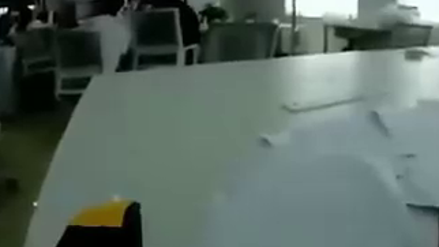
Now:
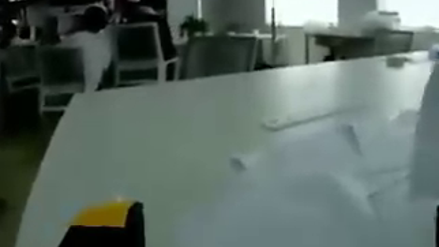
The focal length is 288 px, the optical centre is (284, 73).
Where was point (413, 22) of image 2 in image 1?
[432, 17]
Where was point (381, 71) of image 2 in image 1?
[399, 63]
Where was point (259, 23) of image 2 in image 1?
[279, 13]
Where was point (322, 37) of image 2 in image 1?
[341, 28]
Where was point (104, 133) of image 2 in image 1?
[126, 111]
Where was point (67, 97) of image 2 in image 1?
[85, 80]
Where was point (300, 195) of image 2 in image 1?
[325, 173]
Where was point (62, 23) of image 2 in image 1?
[80, 8]
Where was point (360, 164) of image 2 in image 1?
[383, 147]
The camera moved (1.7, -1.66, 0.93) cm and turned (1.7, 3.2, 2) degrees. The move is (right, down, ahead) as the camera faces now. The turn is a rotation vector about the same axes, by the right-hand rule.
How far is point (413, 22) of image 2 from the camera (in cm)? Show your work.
Match in image 1: (432, 17)
Lens distortion: too large to triangulate
Depth: about 270.8 cm
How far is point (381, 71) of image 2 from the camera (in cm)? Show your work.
Match in image 1: (399, 63)
Lens distortion: too large to triangulate
Depth: about 117.5 cm
